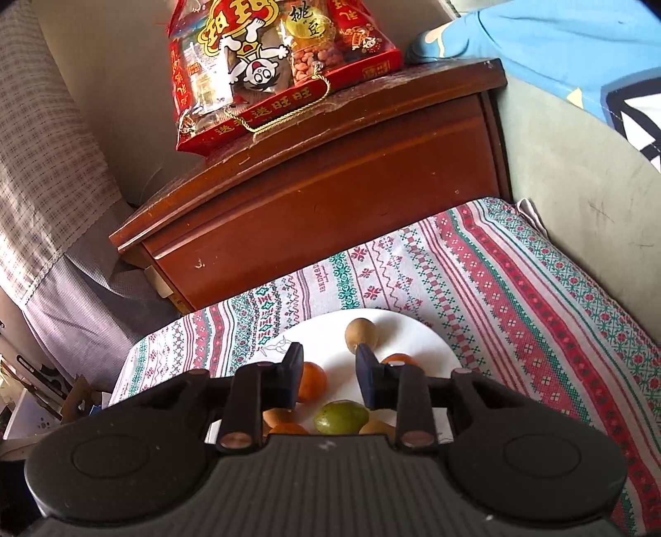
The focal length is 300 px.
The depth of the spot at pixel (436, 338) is 21.4 centimetres.
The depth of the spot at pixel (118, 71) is 51.7 centimetres.
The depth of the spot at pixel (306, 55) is 37.3 centimetres.
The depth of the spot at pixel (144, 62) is 52.2 centimetres.
